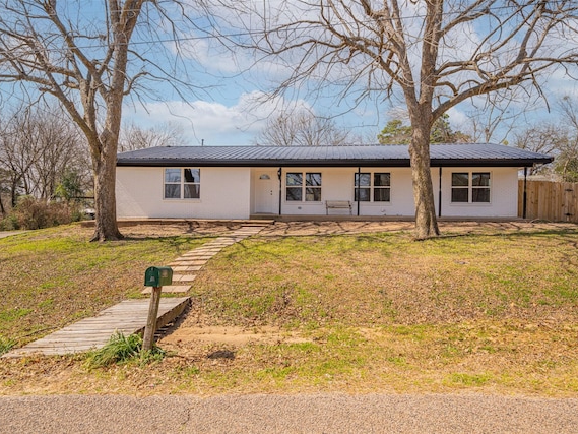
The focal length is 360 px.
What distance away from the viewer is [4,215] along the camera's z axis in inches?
666

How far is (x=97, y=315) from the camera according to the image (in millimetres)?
5189

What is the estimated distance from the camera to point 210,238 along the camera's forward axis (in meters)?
10.7

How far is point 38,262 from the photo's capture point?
8085 mm

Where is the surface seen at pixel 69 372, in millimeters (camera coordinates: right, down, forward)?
(-2081, 1475, 3493)

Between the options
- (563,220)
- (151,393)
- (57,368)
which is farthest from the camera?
(563,220)

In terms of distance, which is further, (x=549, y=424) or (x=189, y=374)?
(x=189, y=374)

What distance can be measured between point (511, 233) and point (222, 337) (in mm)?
8877

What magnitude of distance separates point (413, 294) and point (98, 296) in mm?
5180

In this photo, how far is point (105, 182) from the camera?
990 cm

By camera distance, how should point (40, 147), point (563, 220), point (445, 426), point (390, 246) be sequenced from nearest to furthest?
point (445, 426), point (390, 246), point (563, 220), point (40, 147)

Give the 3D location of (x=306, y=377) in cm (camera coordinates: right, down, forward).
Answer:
(16, 149, 336)

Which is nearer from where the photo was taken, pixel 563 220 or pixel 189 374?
pixel 189 374

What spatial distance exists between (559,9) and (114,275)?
10316 millimetres

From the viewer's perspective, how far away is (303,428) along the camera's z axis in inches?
98.1

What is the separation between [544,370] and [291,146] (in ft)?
52.8

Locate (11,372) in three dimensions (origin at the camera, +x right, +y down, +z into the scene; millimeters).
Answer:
(-2652, 1487, 3534)

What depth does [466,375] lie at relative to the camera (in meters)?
3.35

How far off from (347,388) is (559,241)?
8.21 metres

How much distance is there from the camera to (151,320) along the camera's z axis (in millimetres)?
3768

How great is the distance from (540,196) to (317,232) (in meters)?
9.91

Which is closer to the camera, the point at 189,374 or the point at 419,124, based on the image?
the point at 189,374

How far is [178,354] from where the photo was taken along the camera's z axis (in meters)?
3.89
